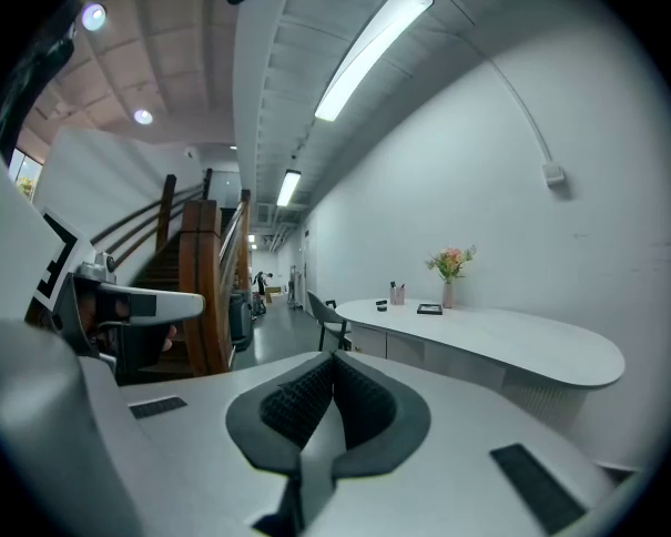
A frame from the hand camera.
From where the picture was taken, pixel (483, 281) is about 73 cm away.
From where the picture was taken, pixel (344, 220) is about 219 cm away.
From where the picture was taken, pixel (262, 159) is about 224 cm away.
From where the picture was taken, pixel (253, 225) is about 458 cm away.
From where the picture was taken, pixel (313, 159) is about 239 cm away.
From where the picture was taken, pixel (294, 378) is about 7 cm away.
